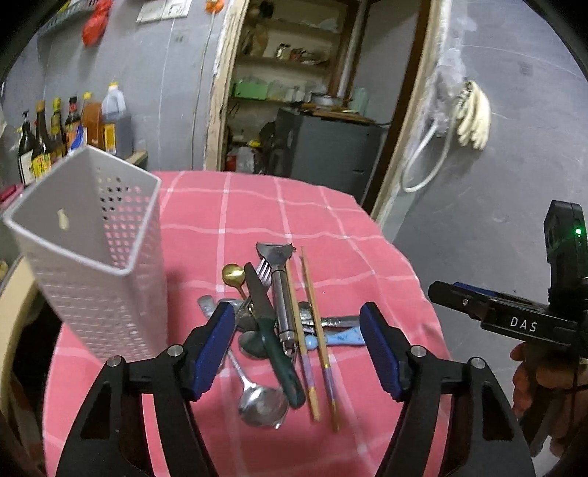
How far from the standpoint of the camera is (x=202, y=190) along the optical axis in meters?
0.372

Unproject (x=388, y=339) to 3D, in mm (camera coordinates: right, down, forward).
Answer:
(37, 37, 79)

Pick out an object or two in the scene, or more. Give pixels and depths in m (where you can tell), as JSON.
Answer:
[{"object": "white holder", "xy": [99, 257]}, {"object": "pink-clothed counter", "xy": [331, 228], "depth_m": 0.397}]

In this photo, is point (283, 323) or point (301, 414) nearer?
point (301, 414)

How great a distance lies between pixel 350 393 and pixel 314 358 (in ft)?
0.172

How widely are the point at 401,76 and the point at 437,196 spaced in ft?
2.403

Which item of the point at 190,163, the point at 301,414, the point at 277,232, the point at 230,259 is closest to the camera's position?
the point at 301,414

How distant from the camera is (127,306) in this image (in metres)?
0.093

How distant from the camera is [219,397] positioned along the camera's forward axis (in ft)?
0.505

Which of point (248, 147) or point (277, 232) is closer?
point (277, 232)

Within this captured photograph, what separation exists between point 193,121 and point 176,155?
127 millimetres

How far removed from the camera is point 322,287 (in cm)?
28.4

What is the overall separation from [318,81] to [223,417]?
7.103 feet

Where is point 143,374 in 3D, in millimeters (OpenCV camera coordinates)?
(-55, 46, 59)

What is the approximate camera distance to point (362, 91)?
116.8cm

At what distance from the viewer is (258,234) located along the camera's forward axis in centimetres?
33.4

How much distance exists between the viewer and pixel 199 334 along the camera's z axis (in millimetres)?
81

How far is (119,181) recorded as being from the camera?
5.49 inches
